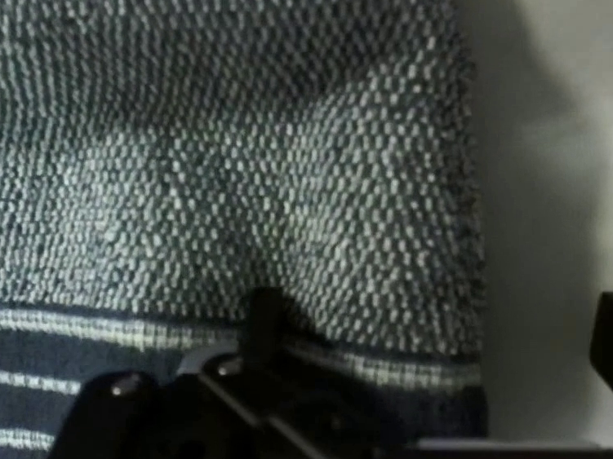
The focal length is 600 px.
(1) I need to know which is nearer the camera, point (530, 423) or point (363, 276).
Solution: point (363, 276)
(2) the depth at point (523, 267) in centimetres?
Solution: 17.0 cm
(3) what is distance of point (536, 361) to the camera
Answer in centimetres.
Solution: 16.9 cm
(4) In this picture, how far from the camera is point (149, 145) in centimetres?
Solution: 15.7 cm
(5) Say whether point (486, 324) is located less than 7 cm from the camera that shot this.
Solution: no
